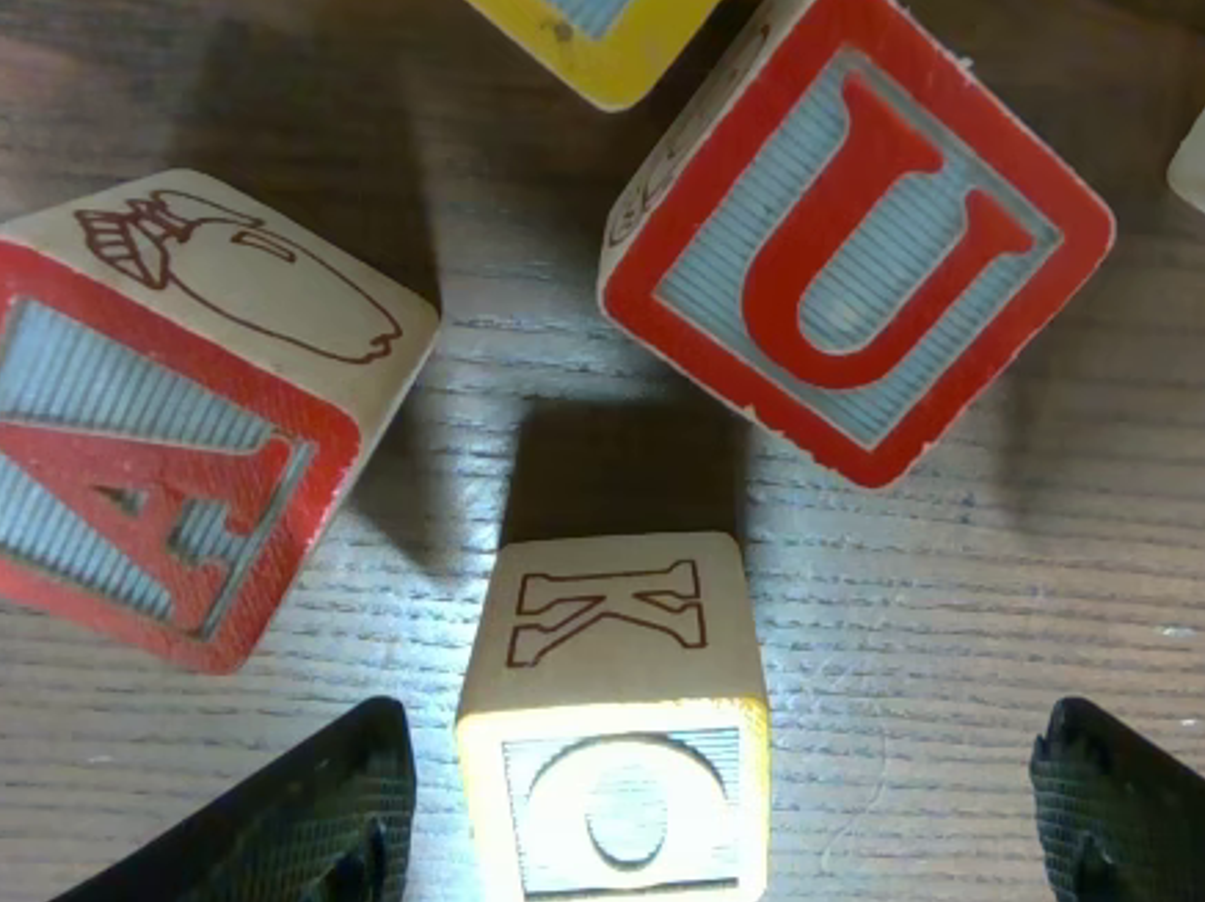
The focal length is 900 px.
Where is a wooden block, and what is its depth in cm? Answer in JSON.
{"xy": [610, 735], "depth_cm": 8.5}
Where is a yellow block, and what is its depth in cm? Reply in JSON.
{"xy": [605, 1], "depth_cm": 5.9}
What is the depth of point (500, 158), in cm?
9.1
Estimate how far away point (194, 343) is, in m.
0.066
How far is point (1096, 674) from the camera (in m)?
0.126
